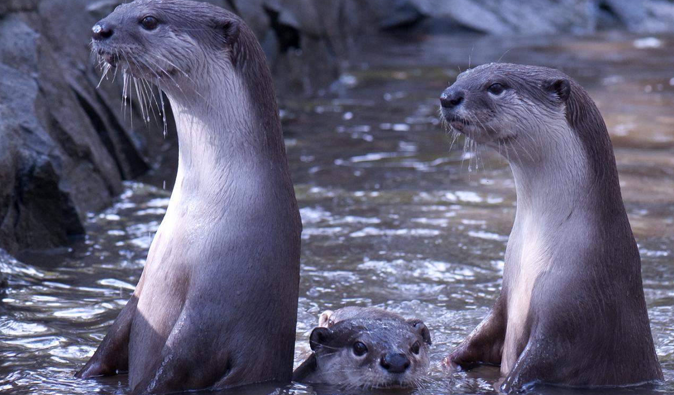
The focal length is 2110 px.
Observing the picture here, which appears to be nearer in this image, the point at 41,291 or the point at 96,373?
the point at 96,373

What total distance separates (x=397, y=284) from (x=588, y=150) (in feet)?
10.9

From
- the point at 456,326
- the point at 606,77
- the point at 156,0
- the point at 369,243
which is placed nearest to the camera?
the point at 156,0

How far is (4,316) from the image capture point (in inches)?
368

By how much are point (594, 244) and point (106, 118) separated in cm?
891

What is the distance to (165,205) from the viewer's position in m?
14.3

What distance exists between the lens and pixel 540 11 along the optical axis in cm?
4809

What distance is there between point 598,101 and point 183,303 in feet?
56.9

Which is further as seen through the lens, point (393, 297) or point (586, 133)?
point (393, 297)

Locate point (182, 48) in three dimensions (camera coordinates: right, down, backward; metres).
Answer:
(-0.55, -0.53, -7.49)

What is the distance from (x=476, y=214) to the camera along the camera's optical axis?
1398cm

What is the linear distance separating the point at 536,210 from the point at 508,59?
24.6 metres

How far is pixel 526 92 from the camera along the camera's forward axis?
8.12 m

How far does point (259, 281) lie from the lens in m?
7.29

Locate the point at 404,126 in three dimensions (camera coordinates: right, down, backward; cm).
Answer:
(69, -72, -2156)

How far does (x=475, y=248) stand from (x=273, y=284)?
5.18m

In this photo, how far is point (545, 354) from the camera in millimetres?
7575

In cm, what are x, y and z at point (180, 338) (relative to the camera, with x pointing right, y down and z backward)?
(-53, 48, -712)

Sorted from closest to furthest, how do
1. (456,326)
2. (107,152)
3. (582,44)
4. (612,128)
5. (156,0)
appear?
1. (156,0)
2. (456,326)
3. (107,152)
4. (612,128)
5. (582,44)

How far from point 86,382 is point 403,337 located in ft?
4.40

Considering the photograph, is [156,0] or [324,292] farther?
[324,292]

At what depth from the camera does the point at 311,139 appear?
19645 mm

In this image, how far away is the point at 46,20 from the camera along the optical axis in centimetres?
1600
